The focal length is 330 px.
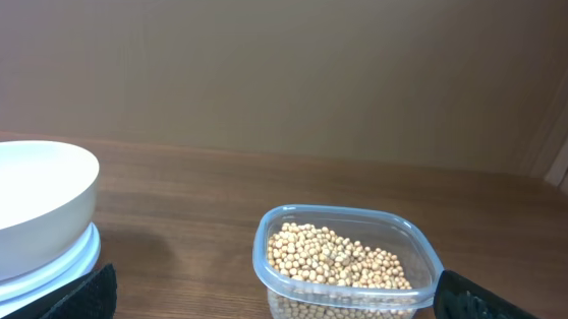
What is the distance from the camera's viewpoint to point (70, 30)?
21.29 inches

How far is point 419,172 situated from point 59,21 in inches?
26.90

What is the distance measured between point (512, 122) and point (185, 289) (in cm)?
64.0

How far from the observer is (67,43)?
0.549 m

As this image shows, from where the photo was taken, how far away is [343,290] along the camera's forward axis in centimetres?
24.4

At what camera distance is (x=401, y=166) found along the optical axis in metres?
0.652

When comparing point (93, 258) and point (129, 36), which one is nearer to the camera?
point (93, 258)

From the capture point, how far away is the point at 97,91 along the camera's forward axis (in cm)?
58.6

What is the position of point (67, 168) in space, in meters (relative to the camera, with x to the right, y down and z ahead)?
(-0.233, 0.009, 0.347)

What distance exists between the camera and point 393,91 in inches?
23.49

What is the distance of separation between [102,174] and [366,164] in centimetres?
46.3

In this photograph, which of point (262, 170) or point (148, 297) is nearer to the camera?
point (148, 297)

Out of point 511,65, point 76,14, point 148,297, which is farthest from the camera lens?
point 511,65

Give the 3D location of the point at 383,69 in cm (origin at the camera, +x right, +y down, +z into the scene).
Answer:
(17.2, -15.7, 57.9)

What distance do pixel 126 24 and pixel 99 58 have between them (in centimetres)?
7.9

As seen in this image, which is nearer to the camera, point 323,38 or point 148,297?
point 148,297

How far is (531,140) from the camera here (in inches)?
25.28

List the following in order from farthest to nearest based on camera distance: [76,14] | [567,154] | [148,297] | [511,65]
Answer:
[567,154] > [511,65] > [76,14] > [148,297]

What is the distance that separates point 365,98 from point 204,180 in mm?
320

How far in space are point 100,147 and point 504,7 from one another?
0.727m

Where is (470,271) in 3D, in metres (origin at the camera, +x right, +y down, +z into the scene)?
(0.219, 0.132, 0.387)

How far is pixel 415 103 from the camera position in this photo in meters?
0.607

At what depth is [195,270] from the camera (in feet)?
1.129
